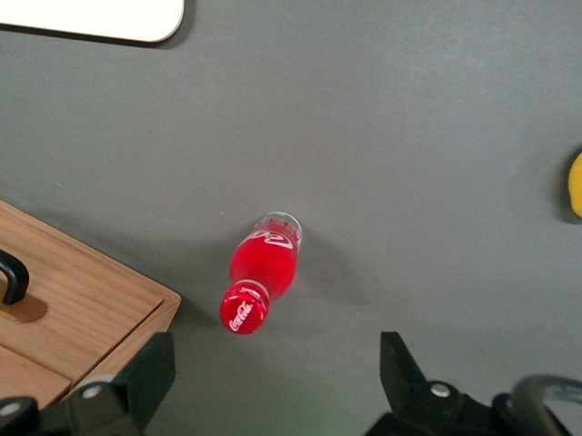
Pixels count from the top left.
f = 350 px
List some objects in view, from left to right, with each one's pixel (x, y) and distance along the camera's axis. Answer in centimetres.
1. wooden drawer box: [101, 311]; 31.1 cm
2. red Coca-Cola bottle: [263, 266]; 25.6 cm

